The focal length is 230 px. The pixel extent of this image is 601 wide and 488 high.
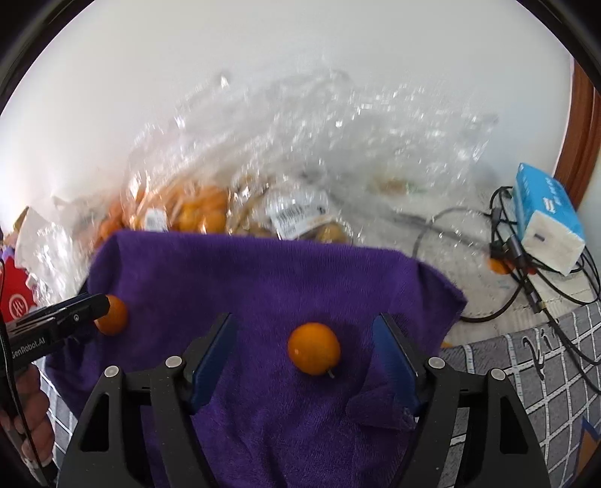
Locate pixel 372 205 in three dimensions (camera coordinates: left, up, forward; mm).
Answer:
(-61, 45, 200)

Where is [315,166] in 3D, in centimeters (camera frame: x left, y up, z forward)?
(-1.0, 8.3, 20.4)

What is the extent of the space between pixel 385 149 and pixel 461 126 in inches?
3.05

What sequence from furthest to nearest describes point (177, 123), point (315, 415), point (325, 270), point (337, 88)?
1. point (177, 123)
2. point (337, 88)
3. point (325, 270)
4. point (315, 415)

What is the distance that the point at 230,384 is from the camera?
13.4 cm

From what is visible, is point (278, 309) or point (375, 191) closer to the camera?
point (278, 309)

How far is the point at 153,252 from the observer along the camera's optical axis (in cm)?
20.9

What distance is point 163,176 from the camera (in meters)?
0.243

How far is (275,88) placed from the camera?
0.203m

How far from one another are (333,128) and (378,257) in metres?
0.126

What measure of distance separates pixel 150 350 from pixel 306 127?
252 millimetres

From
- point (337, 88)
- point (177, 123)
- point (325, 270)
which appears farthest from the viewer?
point (177, 123)

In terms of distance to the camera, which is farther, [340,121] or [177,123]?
[177,123]

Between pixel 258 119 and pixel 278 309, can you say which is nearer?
pixel 278 309

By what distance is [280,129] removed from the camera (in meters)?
0.214

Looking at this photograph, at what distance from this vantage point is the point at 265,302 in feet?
0.576

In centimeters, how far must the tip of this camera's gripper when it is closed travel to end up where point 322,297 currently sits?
4.1

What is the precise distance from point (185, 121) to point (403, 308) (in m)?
0.288

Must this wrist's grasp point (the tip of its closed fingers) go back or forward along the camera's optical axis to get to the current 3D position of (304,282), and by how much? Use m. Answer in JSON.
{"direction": "forward", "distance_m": 0.045}

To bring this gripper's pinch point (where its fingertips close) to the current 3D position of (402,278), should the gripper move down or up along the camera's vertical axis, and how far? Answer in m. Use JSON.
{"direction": "up", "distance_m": 0.022}

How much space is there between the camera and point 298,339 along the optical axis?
0.424 ft

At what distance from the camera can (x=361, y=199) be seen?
19.7cm

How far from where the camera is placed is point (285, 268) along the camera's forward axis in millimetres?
176

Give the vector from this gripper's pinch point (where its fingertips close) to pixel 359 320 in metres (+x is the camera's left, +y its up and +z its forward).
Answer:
(-0.037, -0.008, 0.025)

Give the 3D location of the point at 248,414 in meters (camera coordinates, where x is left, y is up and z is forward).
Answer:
(0.036, -0.102, 0.120)

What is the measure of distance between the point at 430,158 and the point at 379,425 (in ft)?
0.717

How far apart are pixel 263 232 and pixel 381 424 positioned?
165 mm
